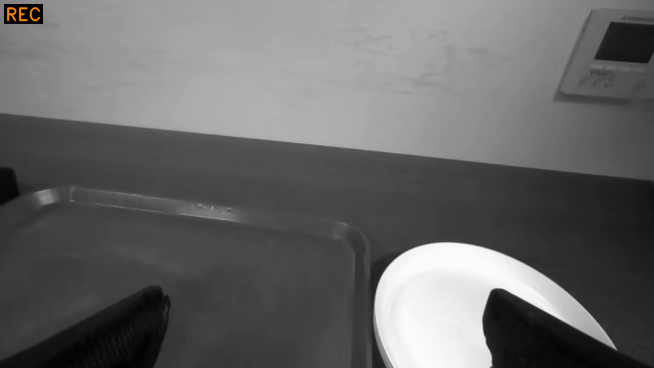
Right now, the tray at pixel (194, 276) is 0.264 m from the gripper tips.
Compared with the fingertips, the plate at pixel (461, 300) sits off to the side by 0.128 m right.
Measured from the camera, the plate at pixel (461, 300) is 0.311 m away.
